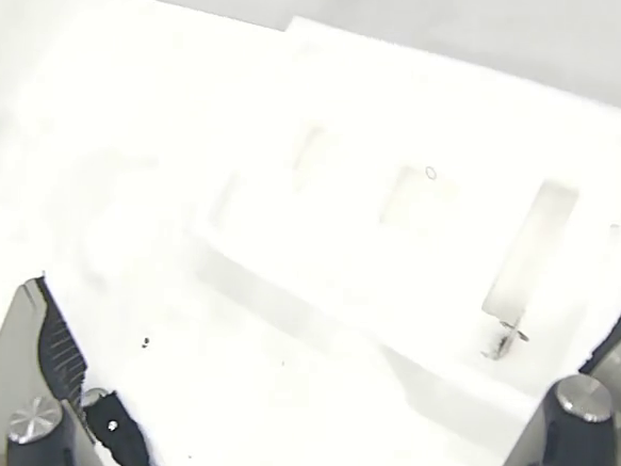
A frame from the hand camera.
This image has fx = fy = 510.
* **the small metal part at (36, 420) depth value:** 8.7 cm
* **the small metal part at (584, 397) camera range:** 7.8 cm
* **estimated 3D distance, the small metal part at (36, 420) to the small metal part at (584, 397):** 9.1 cm
